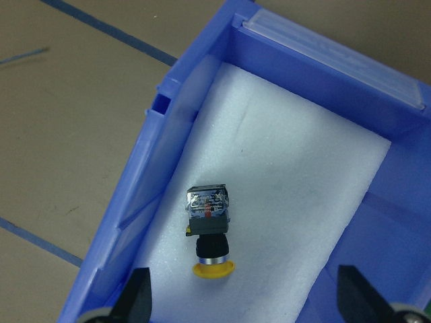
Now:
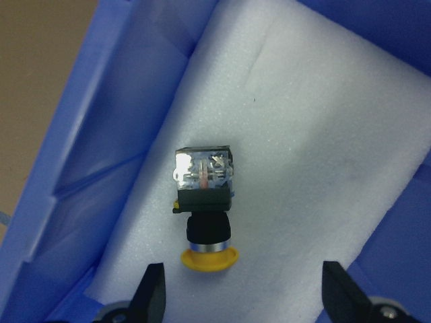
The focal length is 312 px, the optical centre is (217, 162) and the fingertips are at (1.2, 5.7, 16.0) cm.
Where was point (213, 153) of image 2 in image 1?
[214, 191]
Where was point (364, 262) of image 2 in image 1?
[331, 269]
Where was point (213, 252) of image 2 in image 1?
[216, 263]
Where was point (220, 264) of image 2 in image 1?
[221, 272]
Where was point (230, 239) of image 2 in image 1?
[228, 254]
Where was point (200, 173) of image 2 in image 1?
[205, 206]
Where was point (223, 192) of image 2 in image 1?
[222, 219]
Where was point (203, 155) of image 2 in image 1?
[206, 193]
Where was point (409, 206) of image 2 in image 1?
[358, 223]
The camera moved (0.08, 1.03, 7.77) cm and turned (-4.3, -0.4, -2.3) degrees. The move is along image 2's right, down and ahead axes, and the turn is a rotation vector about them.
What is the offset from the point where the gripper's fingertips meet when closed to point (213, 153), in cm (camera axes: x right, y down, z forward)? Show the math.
Same point in image 1: (214, 191)
Lens distortion: small
With the camera's turn undone = (214, 191) rotated by (4.3, 0.4, 2.3) degrees = (215, 167)
Disparity in y = 167 - 153 = 14 px
Pixels from centre = 167 - 162 = 5 px
Depth = (focal length * move down - pixels from centre * move ahead) / disparity = (312 * 1.03 - 5 * 7.77) / 14 = (321.36 - 38.85) / 14 = 282.51 / 14 = 20.2 cm
Right of the camera = (x - centre x) * depth / focal length = (213 - 217) * 20.2 / 312 = -0.3 cm
Down from the camera = (y - centre y) * depth / focal length = (153 - 162) * 20.2 / 312 = -0.6 cm
Offset = (right, down, depth) - fingertips = (-0.3, -0.6, 20.2) - (1.2, 5.7, 16.0) = (-1.5, -6.3, 4.2) cm
Would closing now pinch that exact spot? no
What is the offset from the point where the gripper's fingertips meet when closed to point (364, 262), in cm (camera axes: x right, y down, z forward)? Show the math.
Same point in image 1: (331, 269)
Lens distortion: small
With the camera's turn undone = (331, 269) rotated by (4.3, 0.4, 2.3) degrees = (327, 248)
Disparity in x = 327 - 364 = -37 px
Pixels from centre = 327 - 217 = 110 px
Depth = (focal length * move right - pixels from centre * move ahead) / disparity = (312 * 0.08 - 110 * 7.77) / (-37) = (24.96 - 854.7) / (-37) = -829.74 / (-37) = 22.4 cm
Right of the camera = (x - centre x) * depth / focal length = (364 - 217) * 22.4 / 312 = 10.6 cm
Down from the camera = (y - centre y) * depth / focal length = (262 - 162) * 22.4 / 312 = 7.2 cm
Offset = (right, down, depth) - fingertips = (10.6, 7.2, 22.4) - (1.2, 5.7, 16.0) = (9.4, 1.5, 6.4) cm
Would closing now pinch that exact spot? no
